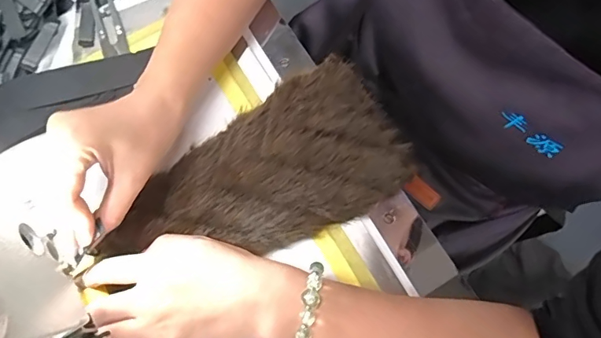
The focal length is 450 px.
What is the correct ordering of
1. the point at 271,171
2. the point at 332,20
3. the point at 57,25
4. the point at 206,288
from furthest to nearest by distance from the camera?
the point at 332,20, the point at 57,25, the point at 271,171, the point at 206,288

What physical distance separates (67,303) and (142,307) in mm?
53

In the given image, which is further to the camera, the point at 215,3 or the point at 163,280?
the point at 215,3

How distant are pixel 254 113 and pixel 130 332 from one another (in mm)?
183

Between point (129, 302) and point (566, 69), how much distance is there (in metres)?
0.283

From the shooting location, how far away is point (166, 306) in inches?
11.38

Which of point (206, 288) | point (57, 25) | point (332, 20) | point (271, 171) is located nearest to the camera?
point (206, 288)

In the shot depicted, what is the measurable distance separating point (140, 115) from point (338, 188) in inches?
5.98

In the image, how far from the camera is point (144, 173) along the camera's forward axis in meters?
0.316

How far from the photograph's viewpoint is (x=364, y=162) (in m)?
0.344

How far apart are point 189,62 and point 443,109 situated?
7.80 inches

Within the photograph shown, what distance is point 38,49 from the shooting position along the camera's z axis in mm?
382

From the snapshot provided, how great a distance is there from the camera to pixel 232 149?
0.354m

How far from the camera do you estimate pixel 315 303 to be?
271 mm

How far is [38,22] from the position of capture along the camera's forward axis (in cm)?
38.9

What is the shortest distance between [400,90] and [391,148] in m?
0.079

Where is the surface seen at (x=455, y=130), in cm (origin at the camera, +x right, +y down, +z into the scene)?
(12.2, -3.1, 35.3)

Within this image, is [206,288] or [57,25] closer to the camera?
[206,288]

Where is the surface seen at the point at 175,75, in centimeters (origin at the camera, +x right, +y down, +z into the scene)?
(-9.3, -7.0, 33.6)

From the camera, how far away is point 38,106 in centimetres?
36.8

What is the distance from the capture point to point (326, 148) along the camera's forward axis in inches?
13.62

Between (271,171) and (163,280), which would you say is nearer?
(163,280)

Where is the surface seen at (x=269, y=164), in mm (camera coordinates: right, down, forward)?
(-24, -3, 346)
